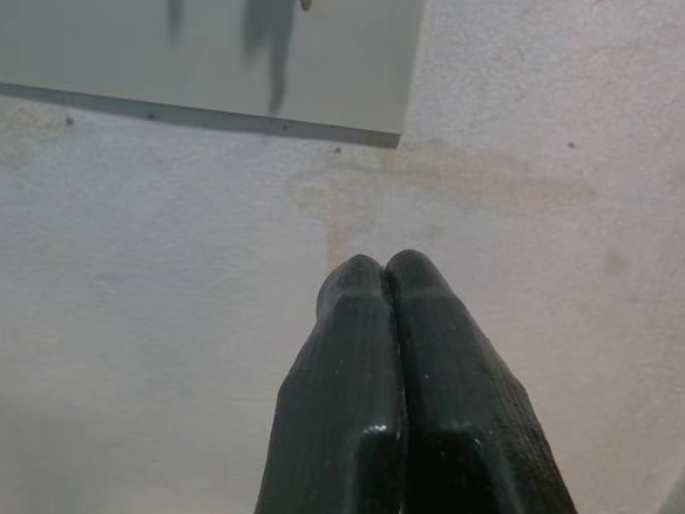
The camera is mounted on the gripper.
### Estimate depth: point (622,417).
37.0 centimetres

### I want to know how far point (547,323) is from point (598,427).
11.2 centimetres

### hey which is further back, point (547,323) or point (670,129)
point (547,323)

### How far does point (384,189) lie from the point of view of this shot?
29.7 centimetres

### depth check: point (4,360) beyond point (388,34)?
yes

